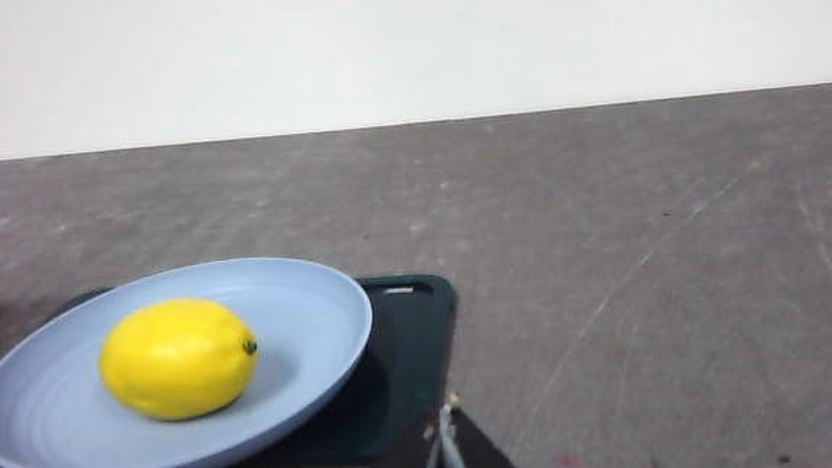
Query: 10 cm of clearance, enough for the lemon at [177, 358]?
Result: Yes.
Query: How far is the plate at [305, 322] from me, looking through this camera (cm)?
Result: 38.8 cm.
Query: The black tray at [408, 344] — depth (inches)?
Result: 14.6 in.
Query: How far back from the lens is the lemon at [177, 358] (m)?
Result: 0.306 m.
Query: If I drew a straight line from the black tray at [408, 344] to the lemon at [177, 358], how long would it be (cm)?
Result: 12.3 cm.
